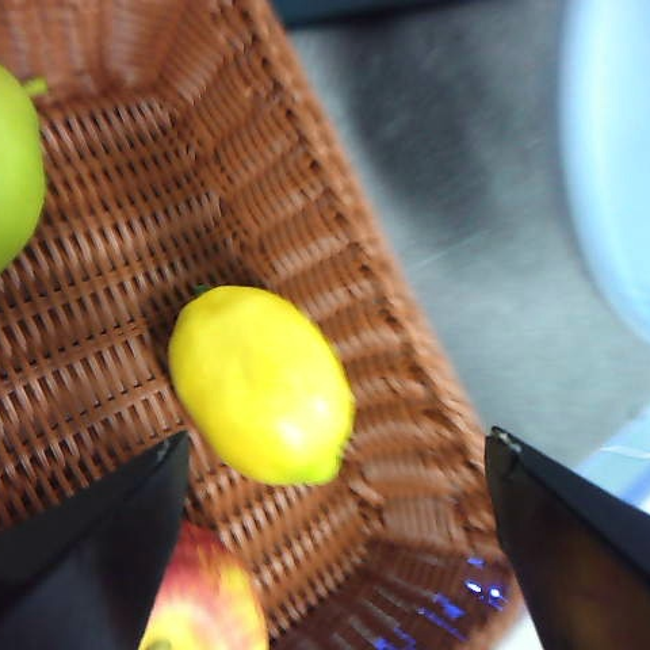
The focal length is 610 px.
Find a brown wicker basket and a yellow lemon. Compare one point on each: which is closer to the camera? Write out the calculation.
Brown wicker basket: at (114, 203), depth ≈ 24.4 cm
Yellow lemon: at (263, 383), depth ≈ 20.3 cm
Comparison: 20.3 < 24.4
Answer: yellow lemon
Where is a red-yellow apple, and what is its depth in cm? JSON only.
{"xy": [209, 596], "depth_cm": 17.5}
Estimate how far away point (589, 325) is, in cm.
37.2
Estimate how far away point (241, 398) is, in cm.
20.2
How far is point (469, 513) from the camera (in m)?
0.247
